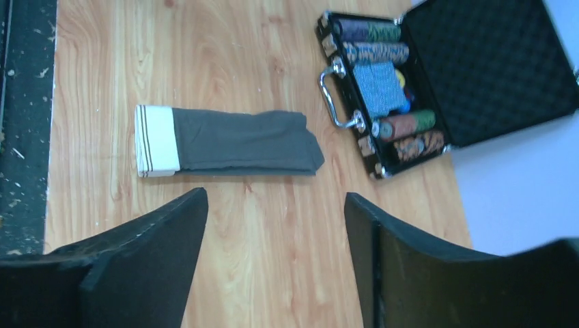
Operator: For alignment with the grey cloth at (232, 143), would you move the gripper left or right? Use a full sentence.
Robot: The grey cloth at (232, 143) is positioned to the gripper's left.
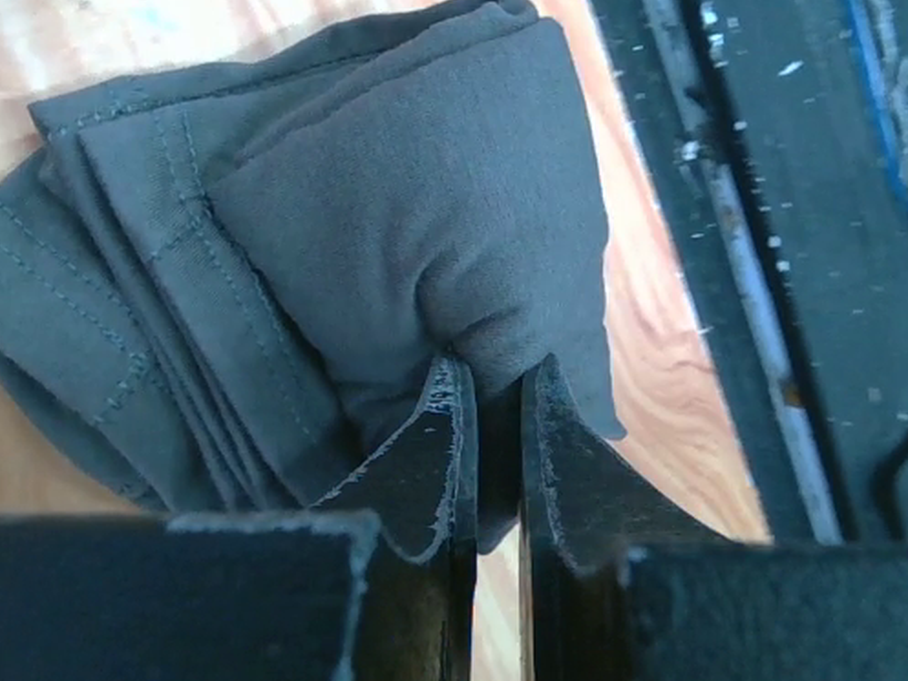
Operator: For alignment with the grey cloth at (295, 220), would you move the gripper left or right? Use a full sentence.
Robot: The grey cloth at (295, 220) is positioned to the gripper's left.
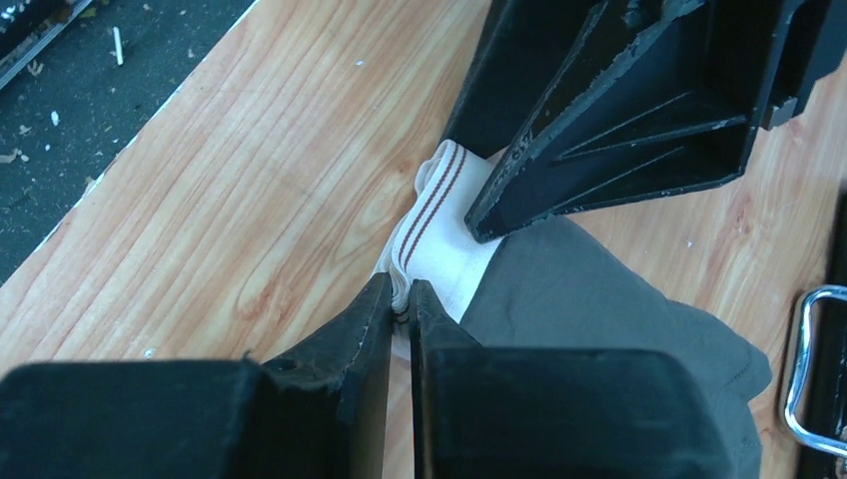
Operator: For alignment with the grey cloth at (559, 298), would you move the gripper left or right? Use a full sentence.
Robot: The grey cloth at (559, 298) is positioned to the gripper's right.
